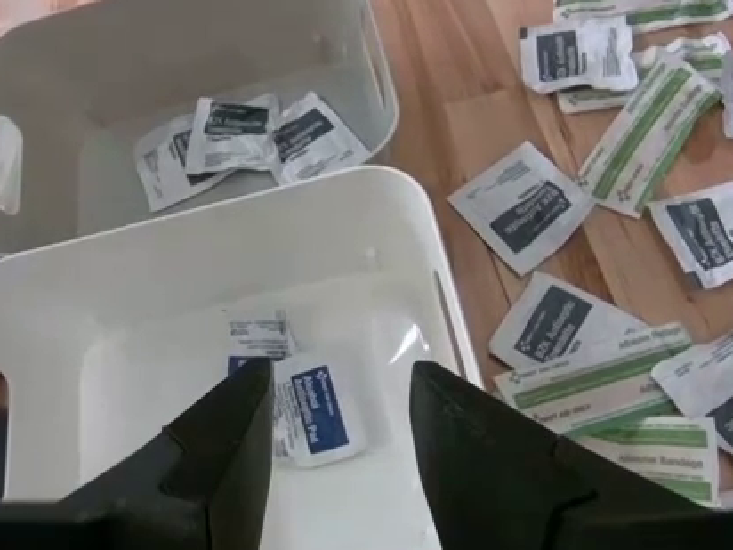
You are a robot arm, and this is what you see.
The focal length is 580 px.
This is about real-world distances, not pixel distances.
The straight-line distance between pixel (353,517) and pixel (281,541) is 33 mm.
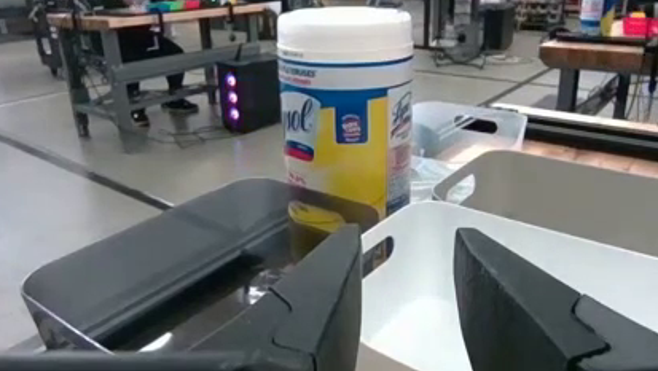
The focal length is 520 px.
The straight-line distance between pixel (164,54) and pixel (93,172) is 947 mm.
